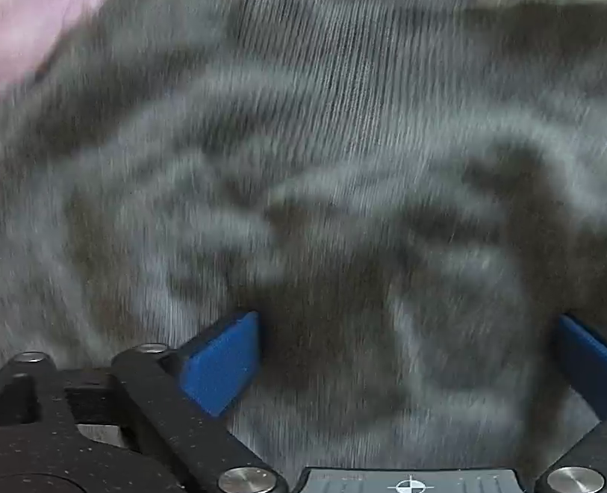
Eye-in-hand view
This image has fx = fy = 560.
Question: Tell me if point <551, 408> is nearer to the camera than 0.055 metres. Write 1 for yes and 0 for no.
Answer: 0

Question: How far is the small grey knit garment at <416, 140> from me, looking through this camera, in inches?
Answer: The camera is 6.5 inches from the small grey knit garment at <416, 140>.

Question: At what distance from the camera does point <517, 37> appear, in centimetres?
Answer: It's about 17.3 centimetres away.

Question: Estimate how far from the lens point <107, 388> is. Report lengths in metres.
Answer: Roughly 0.098 metres.

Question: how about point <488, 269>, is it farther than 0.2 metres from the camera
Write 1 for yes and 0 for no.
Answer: 0

